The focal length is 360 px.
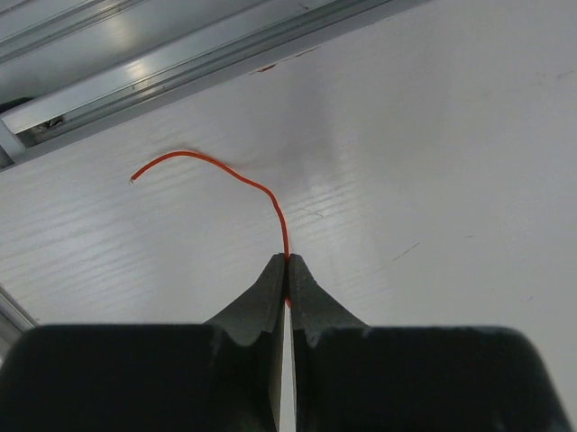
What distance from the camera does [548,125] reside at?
161 millimetres

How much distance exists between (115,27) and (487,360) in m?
0.181

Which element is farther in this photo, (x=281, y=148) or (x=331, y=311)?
(x=281, y=148)

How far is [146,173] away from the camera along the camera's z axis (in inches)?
6.49

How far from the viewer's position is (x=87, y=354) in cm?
3.1

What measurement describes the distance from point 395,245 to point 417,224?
16mm

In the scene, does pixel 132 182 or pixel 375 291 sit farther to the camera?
pixel 375 291

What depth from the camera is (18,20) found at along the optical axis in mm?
150

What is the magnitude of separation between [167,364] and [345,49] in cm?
14.3

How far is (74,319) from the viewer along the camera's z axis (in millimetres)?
207

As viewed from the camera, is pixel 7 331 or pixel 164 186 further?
pixel 7 331

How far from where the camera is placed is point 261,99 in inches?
5.95

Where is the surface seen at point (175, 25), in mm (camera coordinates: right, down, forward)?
(-50, -85, 151)

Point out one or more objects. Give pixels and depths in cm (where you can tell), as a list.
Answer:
- white desk (433,162): 16.7 cm
- thin red cable (284,226)

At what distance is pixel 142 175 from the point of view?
0.542 ft

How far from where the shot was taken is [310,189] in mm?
172

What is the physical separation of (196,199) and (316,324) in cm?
11.4

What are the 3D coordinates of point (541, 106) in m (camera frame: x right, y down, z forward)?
(0.112, -0.051, 0.156)
